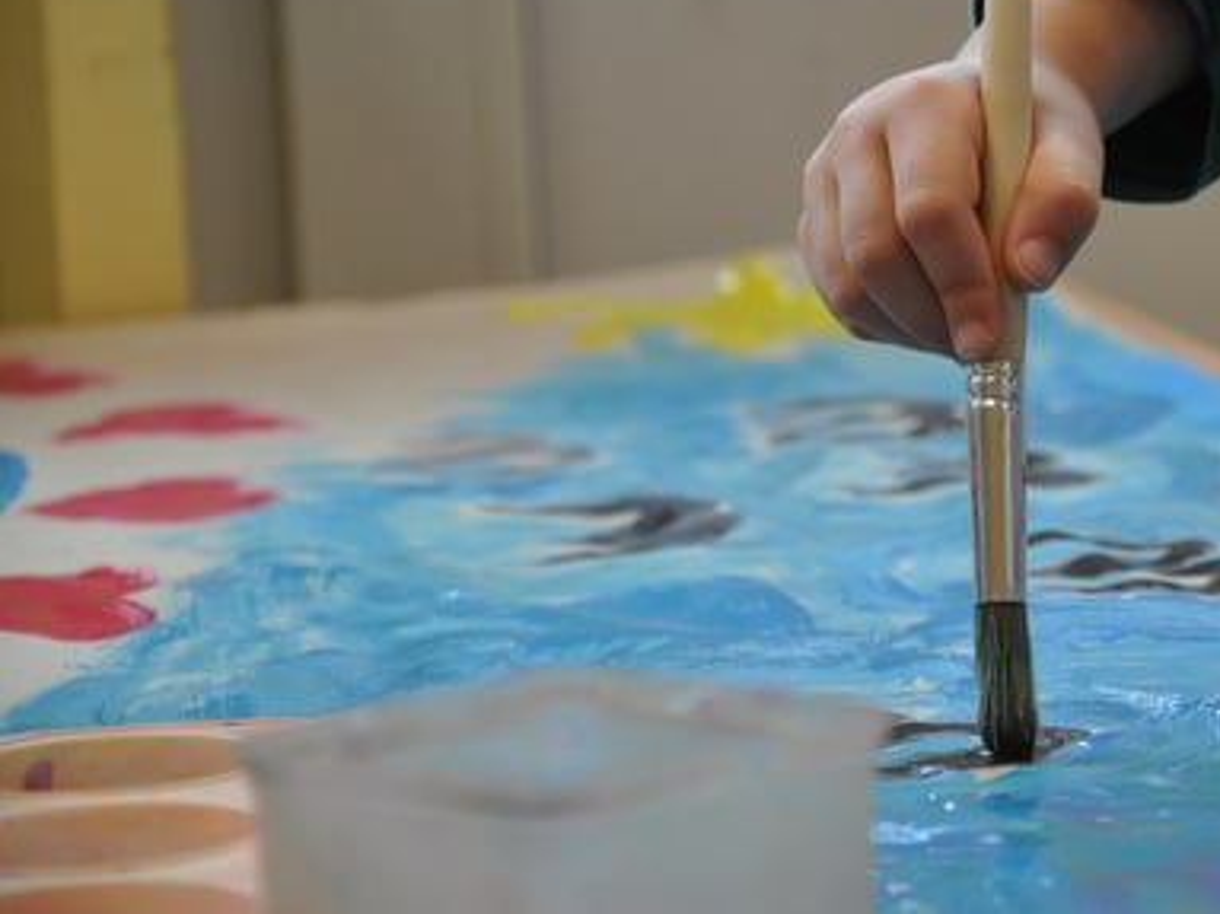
I'm checking: the paintbrush at column 1004, row 361 further than 40 cm from the camera?
Yes.

I'm checking: the wooden paintbrush handle at column 1011, row 20 further than 30 cm from the camera?
Yes.

I'm checking: the metal ferrule at column 998, row 479 further than 30 cm from the camera?
Yes.

I'm checking: point column 989, row 383 further than 40 cm from the camera?
Yes.

I'm checking: point column 950, row 157 further than 100 cm from the camera?
No.

I'm checking: point column 861, row 138 further than 180 cm from the camera?
No.

